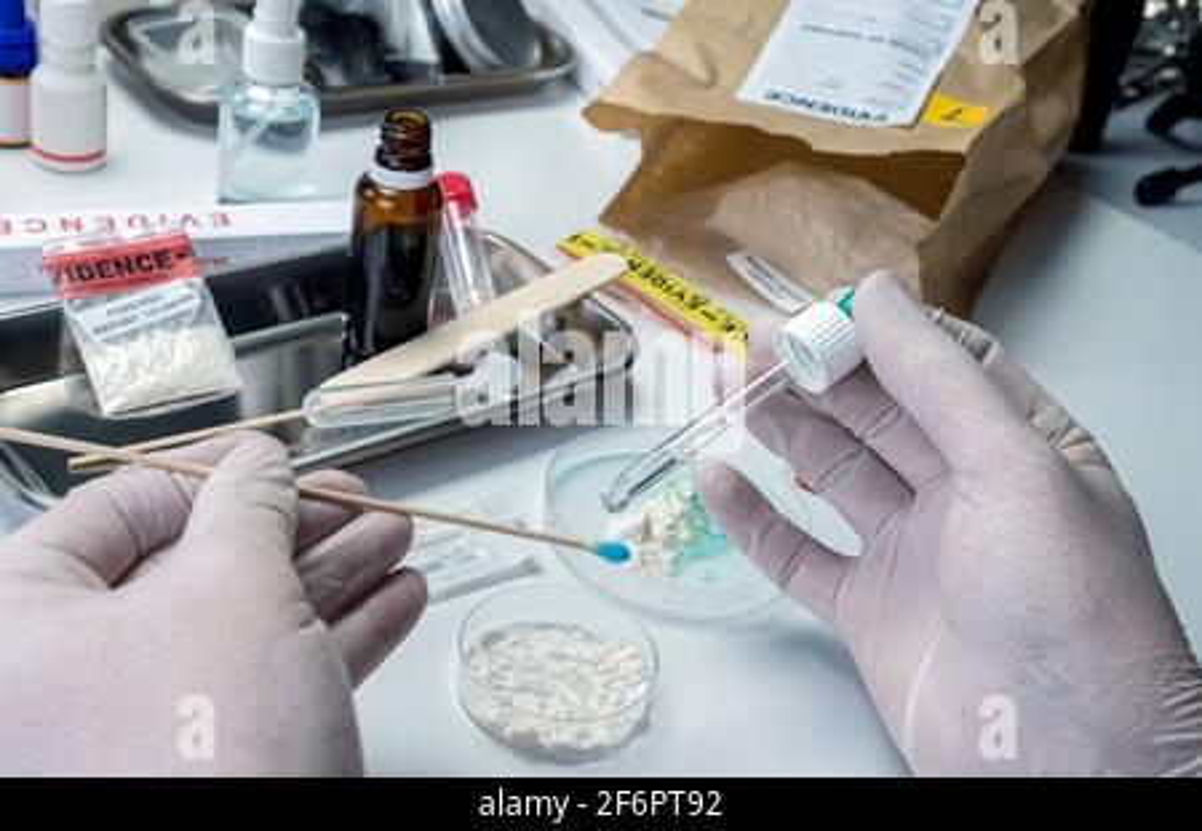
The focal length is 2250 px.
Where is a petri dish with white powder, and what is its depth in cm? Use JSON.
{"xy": [556, 674], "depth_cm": 67.8}
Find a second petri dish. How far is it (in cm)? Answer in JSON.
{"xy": [647, 586], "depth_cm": 71.7}
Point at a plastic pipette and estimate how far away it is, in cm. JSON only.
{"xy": [799, 364], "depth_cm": 69.2}
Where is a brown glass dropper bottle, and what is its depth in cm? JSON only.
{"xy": [393, 241], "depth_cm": 76.2}
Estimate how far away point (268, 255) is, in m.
0.807
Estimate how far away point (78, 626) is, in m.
0.600
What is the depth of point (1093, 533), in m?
0.645
